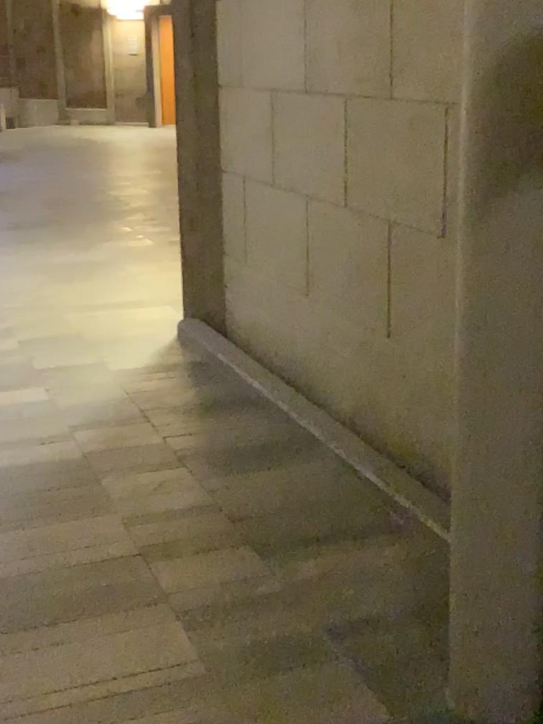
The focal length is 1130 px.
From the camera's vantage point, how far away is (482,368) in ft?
7.20

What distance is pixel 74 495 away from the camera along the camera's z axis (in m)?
3.65

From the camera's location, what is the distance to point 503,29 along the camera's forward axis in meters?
2.02

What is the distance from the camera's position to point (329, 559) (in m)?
3.17

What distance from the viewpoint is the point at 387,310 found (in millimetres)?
3762

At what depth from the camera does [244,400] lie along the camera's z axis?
4.60 meters

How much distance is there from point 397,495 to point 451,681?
1228mm

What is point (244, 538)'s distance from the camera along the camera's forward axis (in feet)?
10.9

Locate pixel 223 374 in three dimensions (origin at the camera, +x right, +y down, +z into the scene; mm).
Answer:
(-210, 51, 4939)

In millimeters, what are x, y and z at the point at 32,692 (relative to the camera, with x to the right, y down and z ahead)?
(-526, 725, 2531)

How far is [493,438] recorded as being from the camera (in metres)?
2.23

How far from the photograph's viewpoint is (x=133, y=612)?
2.89 meters

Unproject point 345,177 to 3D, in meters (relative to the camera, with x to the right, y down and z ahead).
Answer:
(0.26, -0.65, 3.97)
